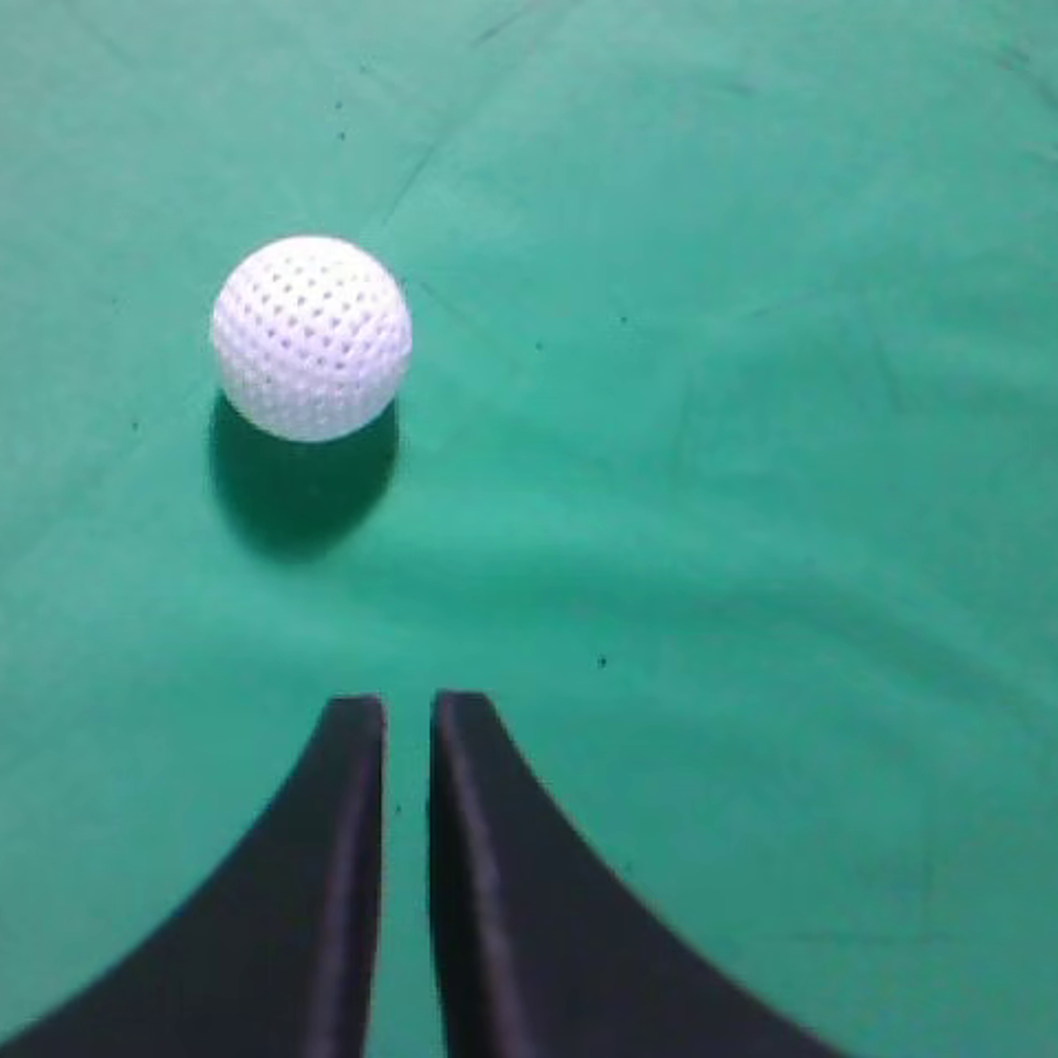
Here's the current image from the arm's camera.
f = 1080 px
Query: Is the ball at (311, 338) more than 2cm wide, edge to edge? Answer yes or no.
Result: Yes
